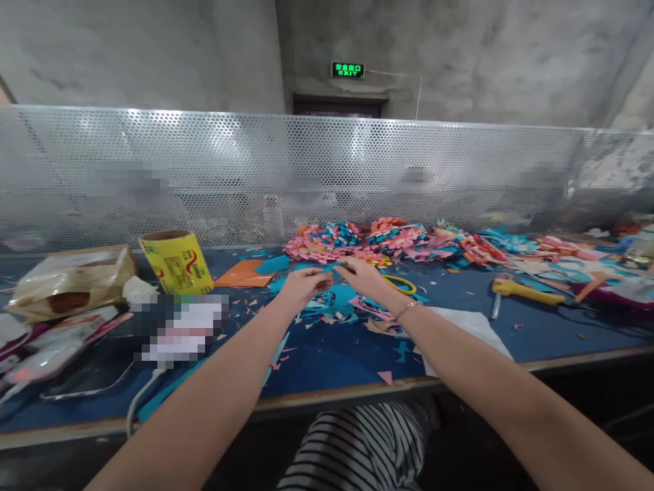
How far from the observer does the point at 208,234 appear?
0.823 m

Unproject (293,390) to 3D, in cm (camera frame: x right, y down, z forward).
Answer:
(-3.8, 22.1, 25.1)

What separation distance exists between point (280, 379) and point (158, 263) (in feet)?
1.088

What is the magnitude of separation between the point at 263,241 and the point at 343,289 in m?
0.450

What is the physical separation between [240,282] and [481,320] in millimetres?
491

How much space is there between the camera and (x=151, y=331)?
0.322m

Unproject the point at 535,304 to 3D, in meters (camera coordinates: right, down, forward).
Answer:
(0.403, 0.150, 0.412)

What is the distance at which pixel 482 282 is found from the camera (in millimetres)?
500

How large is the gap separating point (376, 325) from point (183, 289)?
1.225 feet

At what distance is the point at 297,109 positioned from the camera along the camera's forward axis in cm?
209.7

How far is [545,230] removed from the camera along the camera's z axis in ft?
2.969

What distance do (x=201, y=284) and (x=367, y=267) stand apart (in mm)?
340

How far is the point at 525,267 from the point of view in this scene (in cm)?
57.3

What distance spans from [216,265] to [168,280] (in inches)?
8.17

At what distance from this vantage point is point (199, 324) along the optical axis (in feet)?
1.205

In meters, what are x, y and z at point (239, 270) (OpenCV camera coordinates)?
(-0.228, 0.088, 0.581)

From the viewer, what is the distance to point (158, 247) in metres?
0.388

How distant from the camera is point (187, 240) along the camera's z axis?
0.405 meters
